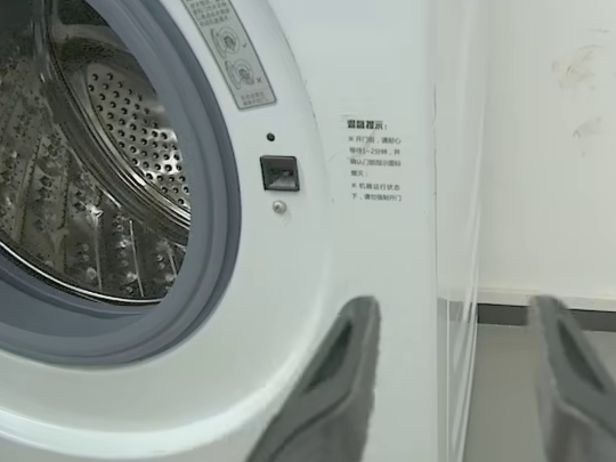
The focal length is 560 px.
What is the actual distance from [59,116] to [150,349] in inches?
18.79

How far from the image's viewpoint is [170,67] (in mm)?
366

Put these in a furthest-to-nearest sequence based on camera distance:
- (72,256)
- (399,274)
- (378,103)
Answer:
1. (72,256)
2. (399,274)
3. (378,103)

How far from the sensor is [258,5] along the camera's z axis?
33.0cm

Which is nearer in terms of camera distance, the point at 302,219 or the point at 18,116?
the point at 302,219

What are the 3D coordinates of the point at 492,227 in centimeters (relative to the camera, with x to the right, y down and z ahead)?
(31.5, -1.0, 94.3)

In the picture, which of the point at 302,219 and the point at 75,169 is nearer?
the point at 302,219

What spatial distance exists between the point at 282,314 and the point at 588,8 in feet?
2.174

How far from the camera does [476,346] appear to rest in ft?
3.122

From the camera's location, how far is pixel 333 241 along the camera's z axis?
1.168 feet

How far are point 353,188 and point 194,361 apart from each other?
215 millimetres

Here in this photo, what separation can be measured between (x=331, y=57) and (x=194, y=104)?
0.329 feet

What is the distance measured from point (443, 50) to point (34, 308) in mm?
424

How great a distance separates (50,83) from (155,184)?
0.173 m

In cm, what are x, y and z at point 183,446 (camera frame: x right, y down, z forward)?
(-10.2, 17.8, 48.6)

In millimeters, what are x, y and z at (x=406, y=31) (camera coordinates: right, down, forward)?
(50, -102, 292)

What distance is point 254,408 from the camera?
44.1 centimetres

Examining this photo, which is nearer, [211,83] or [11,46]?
[211,83]

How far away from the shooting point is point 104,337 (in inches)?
19.15

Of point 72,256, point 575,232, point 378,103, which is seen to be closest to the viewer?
point 378,103

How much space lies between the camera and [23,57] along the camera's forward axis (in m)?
0.789

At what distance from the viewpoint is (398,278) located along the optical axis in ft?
1.154

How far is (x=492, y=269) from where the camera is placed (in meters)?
0.970
